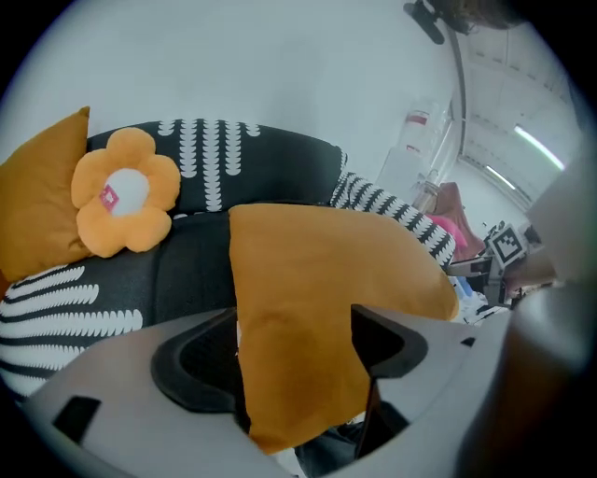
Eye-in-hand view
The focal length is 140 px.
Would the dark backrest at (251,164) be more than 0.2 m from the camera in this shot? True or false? true
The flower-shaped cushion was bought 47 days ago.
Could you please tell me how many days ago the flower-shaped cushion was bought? The flower-shaped cushion was bought 47 days ago.
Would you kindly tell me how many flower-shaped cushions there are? There is one flower-shaped cushion.
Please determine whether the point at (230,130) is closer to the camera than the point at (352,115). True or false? true
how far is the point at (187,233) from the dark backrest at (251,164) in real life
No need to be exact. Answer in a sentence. A straight line from the dark backrest at (251,164) to the point at (187,233) would be 0.28 m long.
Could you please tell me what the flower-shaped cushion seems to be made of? Soft plush fabric
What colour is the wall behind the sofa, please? White or pale grey
